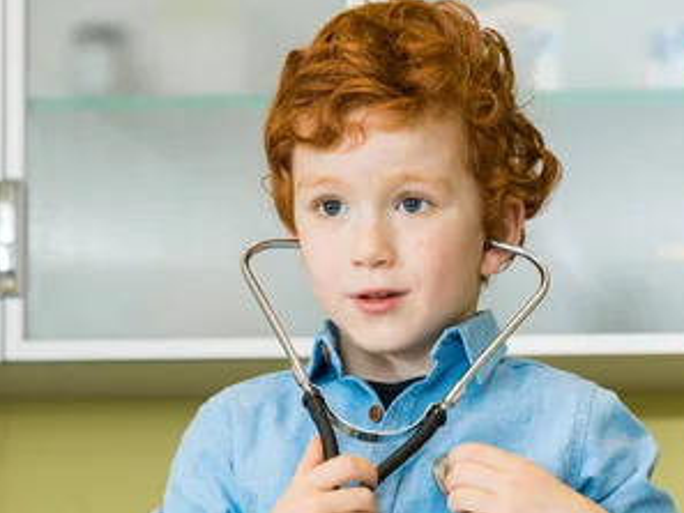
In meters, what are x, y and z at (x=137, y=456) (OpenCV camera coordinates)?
(-0.28, 0.27, 2.73)

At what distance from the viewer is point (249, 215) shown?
2.45 meters

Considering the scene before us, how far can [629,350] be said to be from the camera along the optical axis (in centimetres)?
232

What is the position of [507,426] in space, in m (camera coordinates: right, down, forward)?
(0.11, 0.11, 1.28)

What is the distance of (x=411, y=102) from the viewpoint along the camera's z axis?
48.6 inches

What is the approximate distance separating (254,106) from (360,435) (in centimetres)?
129

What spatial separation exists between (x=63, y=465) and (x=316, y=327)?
1.74 ft

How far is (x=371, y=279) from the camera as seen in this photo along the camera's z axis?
1.22 metres

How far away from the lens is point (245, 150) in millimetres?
2455

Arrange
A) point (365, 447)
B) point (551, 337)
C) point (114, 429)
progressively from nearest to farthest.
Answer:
point (365, 447), point (551, 337), point (114, 429)

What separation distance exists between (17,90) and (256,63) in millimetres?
291

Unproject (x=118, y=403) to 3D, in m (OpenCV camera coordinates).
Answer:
(-0.30, 0.20, 2.75)

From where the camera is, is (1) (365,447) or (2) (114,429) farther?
(2) (114,429)

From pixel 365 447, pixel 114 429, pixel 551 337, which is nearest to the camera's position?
pixel 365 447

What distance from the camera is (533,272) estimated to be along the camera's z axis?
238cm

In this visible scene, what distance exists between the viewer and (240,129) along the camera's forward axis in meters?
2.46

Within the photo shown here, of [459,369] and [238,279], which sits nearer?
[459,369]

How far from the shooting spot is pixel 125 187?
2466 millimetres

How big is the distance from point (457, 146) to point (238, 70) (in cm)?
123

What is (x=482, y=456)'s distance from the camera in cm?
116

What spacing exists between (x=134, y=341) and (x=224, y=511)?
1.12 meters

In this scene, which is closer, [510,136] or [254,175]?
[510,136]

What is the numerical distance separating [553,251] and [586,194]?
8 cm
